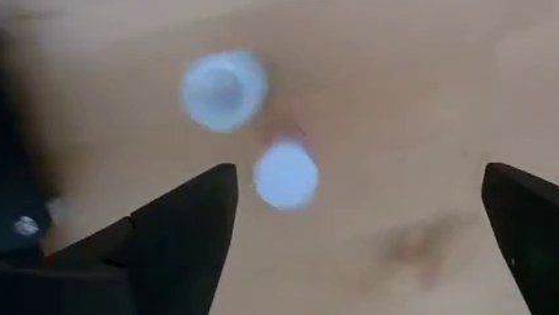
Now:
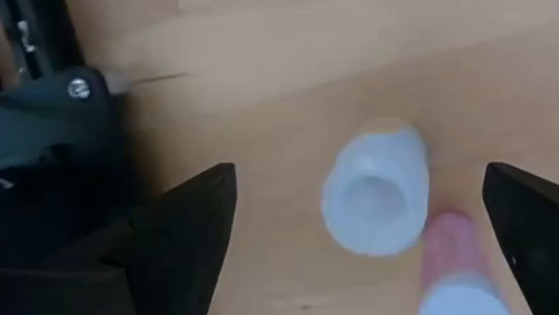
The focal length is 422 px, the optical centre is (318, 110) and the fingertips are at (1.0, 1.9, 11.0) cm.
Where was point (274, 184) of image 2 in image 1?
[143, 98]
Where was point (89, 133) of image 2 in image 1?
out of view
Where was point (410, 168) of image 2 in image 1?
[249, 72]
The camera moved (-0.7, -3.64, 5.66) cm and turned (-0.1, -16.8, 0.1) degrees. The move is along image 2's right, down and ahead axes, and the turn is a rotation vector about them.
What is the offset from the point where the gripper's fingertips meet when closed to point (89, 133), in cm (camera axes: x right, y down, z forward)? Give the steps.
In image 1: out of view, so can't triangulate
Depth by eye ~ 19.1 cm
Right of the camera = (x - centre x) * depth / focal length = (89 - 318) * 19.1 / 422 = -10.4 cm
Down from the camera = (y - centre y) * depth / focal length = (133 - 110) * 19.1 / 422 = 1.0 cm
From the fingertips = (right, down, depth) - fingertips = (-10.4, 1.0, 19.1) - (1.0, 1.9, 11.0) = (-11.4, -0.9, 8.1) cm
Between the fingers? no
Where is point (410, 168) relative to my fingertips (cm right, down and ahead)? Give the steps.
In image 1: (249, 72)
Lens distortion: small
Without the rotation = (249, 72) rotated by (0.1, 16.8, -0.1) degrees = (374, 71)
Parallax in y = 71 - 168 = -97 px
Pixels from centre = 71 - 110 = -39 px
Depth = (focal length * move down - pixels from centre * move ahead) / parallax = (422 * (-3.64) - (-39) * 5.66) / (-97) = (-1536.08 - (-220.74)) / (-97) = -1315.34 / (-97) = 13.6 cm
Right of the camera = (x - centre x) * depth / focal length = (410 - 318) * 13.6 / 422 = 3.0 cm
Down from the camera = (y - centre y) * depth / focal length = (168 - 110) * 13.6 / 422 = 1.9 cm
From the fingertips = (right, down, depth) - fingertips = (3.0, 1.9, 13.6) - (1.0, 1.9, 11.0) = (2.0, 0.0, 2.6) cm
Between the fingers? no
